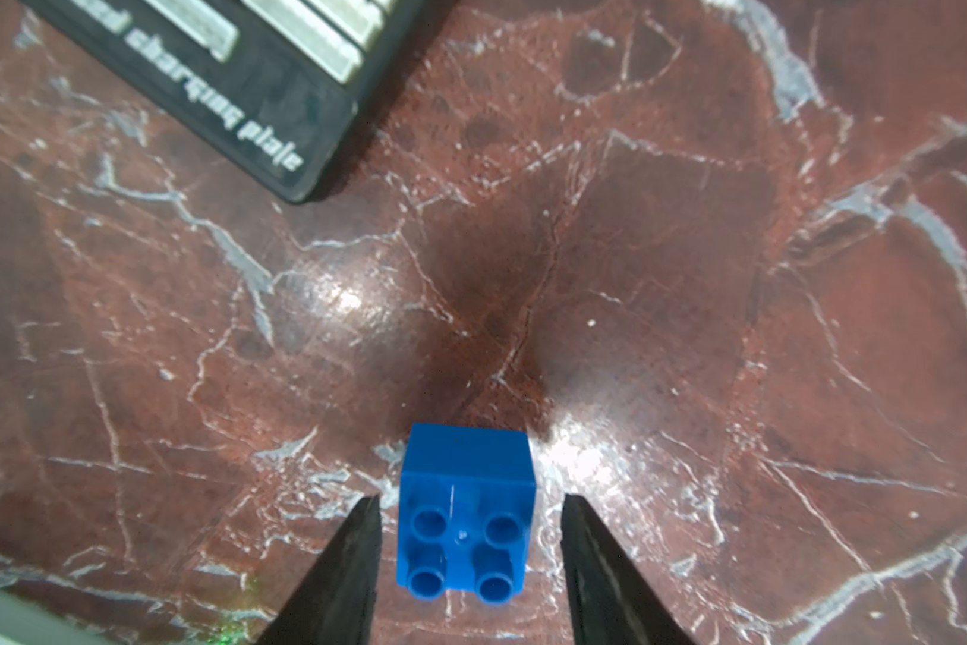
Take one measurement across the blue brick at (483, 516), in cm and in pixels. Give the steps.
Actual size ≈ 3.0 cm
Opposite edges: (399, 510), (531, 520)
Size in pixels = √((531 - 399)² + (520 - 510)²) = 132 px
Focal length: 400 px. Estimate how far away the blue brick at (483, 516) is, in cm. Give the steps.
Distance = focal length · actual size / size in pixels = 400 · 3.0 / 132 = 9.1 cm
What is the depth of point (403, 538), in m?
0.091
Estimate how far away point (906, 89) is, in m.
0.085
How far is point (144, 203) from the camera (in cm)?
9.4
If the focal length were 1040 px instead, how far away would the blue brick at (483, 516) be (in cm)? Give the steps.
Distance = focal length · actual size / size in pixels = 1040 · 3.0 / 132 = 23.6 cm
